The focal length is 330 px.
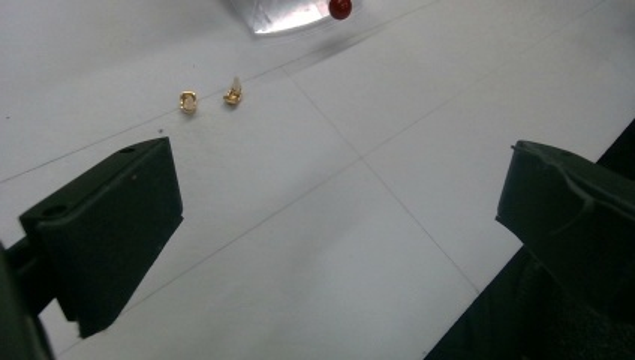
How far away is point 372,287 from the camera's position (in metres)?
0.18

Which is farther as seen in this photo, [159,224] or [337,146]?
[337,146]

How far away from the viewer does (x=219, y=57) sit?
23.1 centimetres

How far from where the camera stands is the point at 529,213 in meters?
0.08

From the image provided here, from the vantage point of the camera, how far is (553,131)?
10.36 inches

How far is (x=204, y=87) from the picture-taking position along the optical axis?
21.7cm

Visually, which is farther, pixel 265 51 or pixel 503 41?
pixel 503 41

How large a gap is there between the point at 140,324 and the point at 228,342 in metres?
0.04

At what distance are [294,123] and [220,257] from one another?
0.10 m

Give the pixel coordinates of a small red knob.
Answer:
[340,6]

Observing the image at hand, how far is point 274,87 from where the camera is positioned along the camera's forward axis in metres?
0.23

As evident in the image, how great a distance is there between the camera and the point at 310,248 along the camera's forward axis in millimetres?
180

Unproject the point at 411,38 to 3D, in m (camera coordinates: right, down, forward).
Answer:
(0.081, -0.124, 0.283)

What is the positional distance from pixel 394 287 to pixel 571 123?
0.22 meters

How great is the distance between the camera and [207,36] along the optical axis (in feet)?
0.78

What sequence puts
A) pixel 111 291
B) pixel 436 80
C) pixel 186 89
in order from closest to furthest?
1. pixel 111 291
2. pixel 186 89
3. pixel 436 80

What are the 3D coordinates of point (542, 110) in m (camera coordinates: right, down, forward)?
(0.190, -0.059, 0.272)

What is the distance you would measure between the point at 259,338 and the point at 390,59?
223mm
